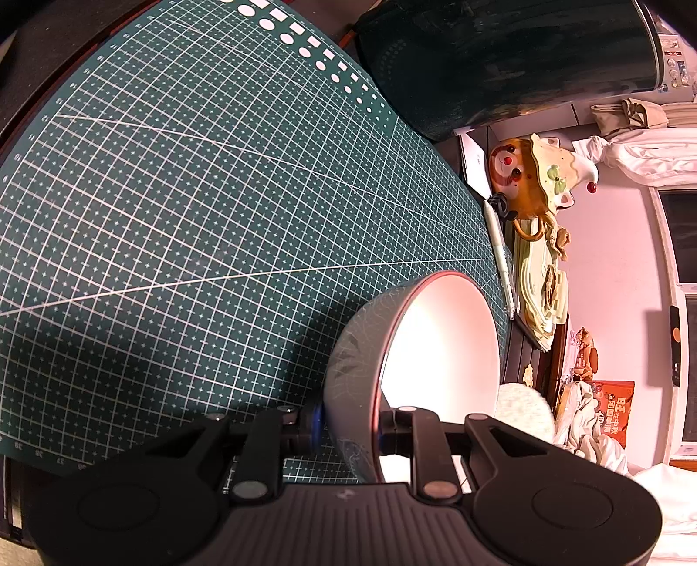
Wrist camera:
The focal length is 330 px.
**Which is nearer in depth, the spot at pixel (590, 265) or the spot at pixel (226, 171)?**
spot at pixel (226, 171)

**From where the camera stands, is the spot at pixel (286, 196) or the spot at pixel (221, 153) closer?**
spot at pixel (221, 153)

**i need the depth for the spot at pixel (418, 214)
(Unit: inches)**
8.6

**Let me know the depth of the spot at pixel (360, 128). (Unit: inches)**
7.0

